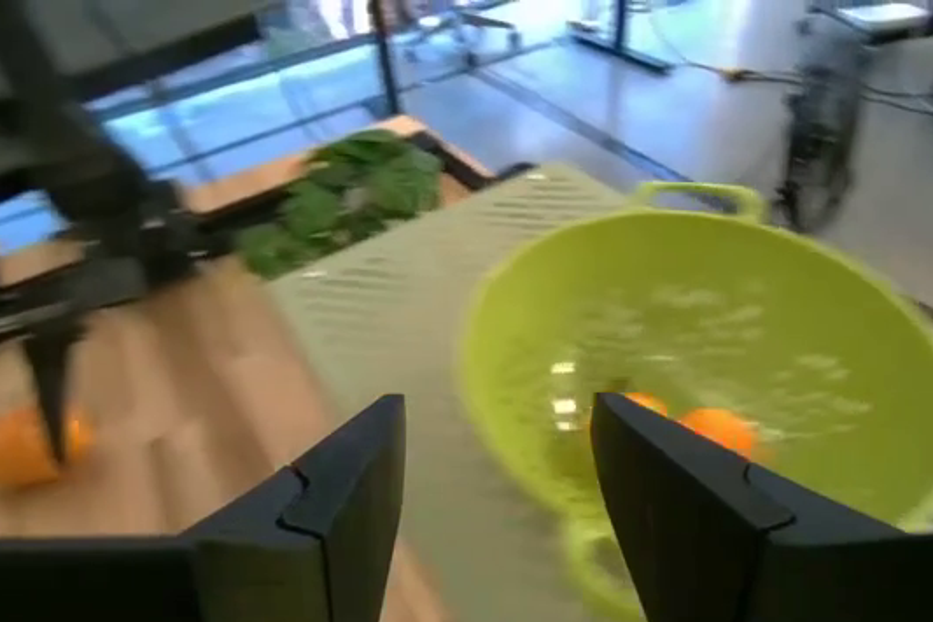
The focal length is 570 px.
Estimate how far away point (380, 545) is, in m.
0.083
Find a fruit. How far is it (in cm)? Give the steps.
Pixel: (0, 456)
Opposite edges: (22, 409), (22, 486)
Size in pixels = 486 - 409 = 77 px
Actual size: about 5.7 cm
Distance from the camera = focal length * actual size / size in pixels = 570 * 5.7 / 77 = 42.2 cm
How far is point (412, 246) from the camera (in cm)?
35.9
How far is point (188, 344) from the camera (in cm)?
54.0
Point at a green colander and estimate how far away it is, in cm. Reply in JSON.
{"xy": [697, 309], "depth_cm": 24.0}
